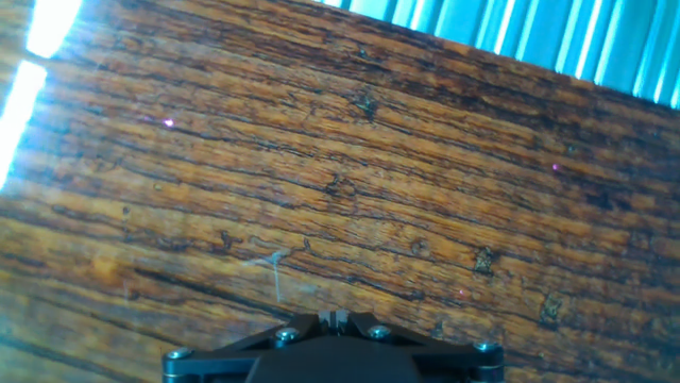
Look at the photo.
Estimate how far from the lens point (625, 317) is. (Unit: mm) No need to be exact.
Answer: Around 452 millimetres
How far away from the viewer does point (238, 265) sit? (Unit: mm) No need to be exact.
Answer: Around 422 millimetres
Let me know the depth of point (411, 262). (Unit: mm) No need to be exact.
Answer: Around 434 millimetres
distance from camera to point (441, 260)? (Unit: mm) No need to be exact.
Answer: Around 436 millimetres
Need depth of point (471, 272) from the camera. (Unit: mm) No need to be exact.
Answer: Around 439 millimetres
